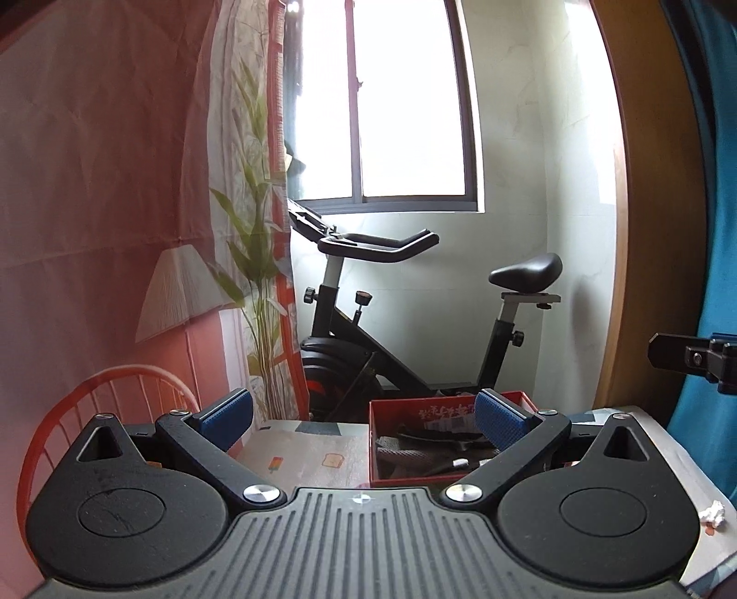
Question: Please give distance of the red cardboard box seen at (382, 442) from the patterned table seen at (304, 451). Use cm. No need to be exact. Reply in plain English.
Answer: The distance separating the red cardboard box seen at (382, 442) and the patterned table seen at (304, 451) is roughly 20 cm.

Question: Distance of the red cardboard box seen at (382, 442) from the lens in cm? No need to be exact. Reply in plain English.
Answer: The scene depth at the red cardboard box seen at (382, 442) is 55 cm.

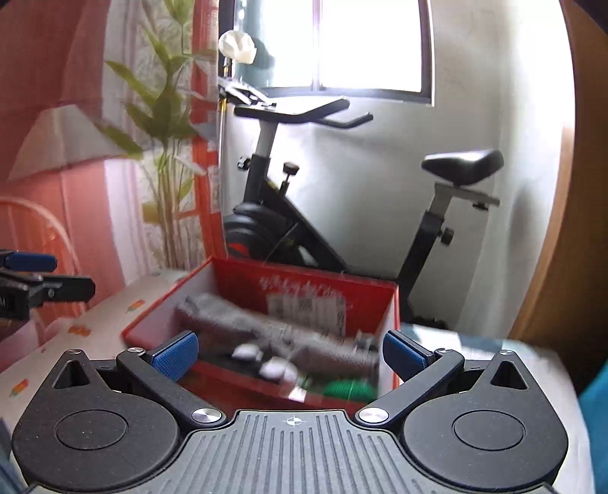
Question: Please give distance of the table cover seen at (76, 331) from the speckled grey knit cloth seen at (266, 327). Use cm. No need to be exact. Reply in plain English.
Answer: The distance separating the table cover seen at (76, 331) and the speckled grey knit cloth seen at (266, 327) is roughly 41 cm.

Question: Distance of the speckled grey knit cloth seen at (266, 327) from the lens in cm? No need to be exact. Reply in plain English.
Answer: The scene depth at the speckled grey knit cloth seen at (266, 327) is 38 cm.

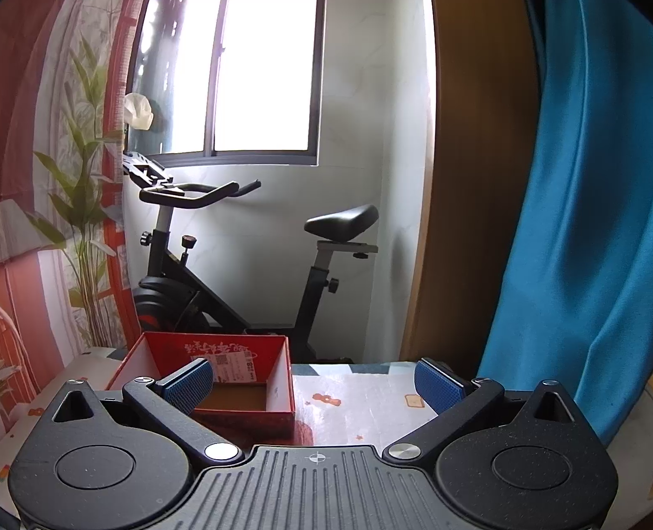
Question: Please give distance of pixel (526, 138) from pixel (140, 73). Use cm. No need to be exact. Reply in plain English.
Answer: The distance separating pixel (526, 138) and pixel (140, 73) is roughly 173 cm.

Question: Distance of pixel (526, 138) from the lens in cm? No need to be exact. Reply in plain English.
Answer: The scene depth at pixel (526, 138) is 61 cm.

